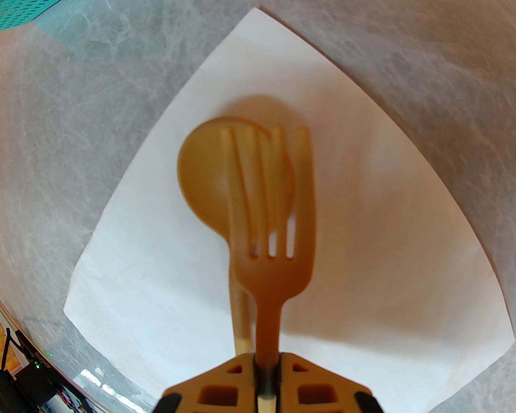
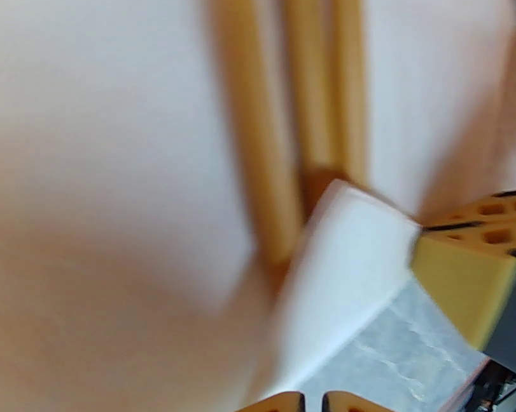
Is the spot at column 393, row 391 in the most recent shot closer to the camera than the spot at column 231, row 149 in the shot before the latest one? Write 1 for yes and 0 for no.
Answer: 0
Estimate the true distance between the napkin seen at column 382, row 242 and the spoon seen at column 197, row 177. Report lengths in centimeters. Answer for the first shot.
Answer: 6.9
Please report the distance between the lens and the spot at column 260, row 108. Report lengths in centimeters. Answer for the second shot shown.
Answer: 7.9
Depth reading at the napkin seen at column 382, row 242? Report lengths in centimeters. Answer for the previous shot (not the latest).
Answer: 8.9
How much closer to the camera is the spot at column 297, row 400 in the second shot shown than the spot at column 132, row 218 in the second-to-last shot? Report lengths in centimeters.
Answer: 3.4
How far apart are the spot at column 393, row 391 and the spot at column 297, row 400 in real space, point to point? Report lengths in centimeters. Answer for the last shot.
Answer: 11.2
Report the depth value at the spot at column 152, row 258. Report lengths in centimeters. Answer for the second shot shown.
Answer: 7.7
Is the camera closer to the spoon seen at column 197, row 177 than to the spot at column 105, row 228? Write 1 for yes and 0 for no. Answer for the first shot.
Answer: 1
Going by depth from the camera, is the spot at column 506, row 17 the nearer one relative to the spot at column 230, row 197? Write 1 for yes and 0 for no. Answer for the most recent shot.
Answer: 0
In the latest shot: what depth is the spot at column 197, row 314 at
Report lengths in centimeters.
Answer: 8.8
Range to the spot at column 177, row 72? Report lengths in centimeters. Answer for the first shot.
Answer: 9.5
